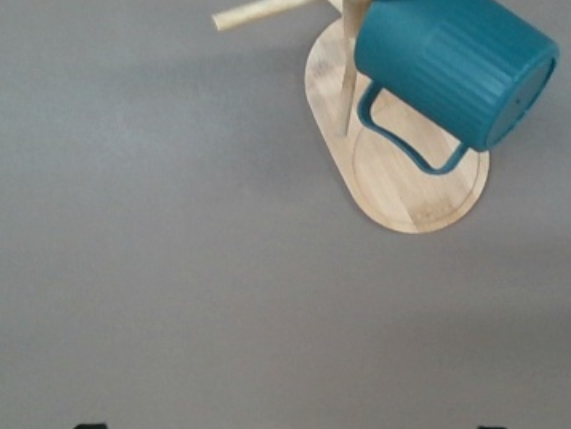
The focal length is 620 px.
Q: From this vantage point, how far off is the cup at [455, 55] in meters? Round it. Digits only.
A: 0.34
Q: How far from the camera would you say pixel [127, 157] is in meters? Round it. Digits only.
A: 0.62
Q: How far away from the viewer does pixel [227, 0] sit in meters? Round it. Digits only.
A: 0.60
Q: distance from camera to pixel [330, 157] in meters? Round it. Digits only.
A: 0.60
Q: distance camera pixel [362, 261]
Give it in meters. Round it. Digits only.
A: 0.60
